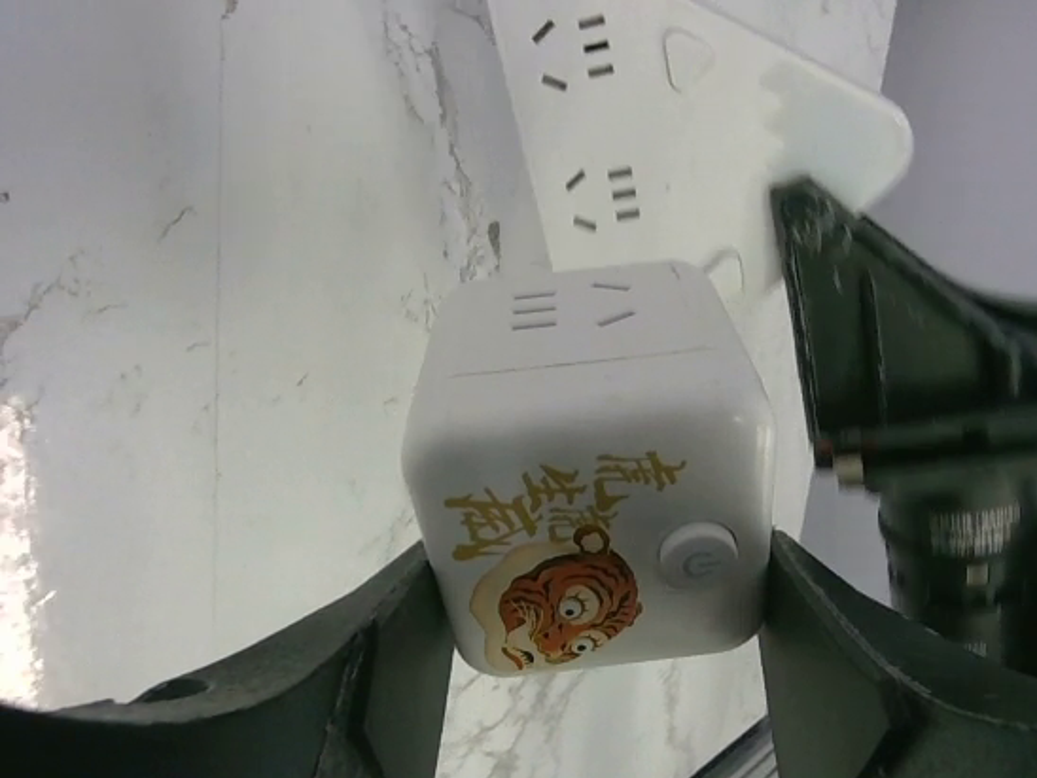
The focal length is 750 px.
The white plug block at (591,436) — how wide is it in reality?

5.5 cm

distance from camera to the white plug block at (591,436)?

10.7 cm

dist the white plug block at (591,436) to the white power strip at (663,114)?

14.8 cm

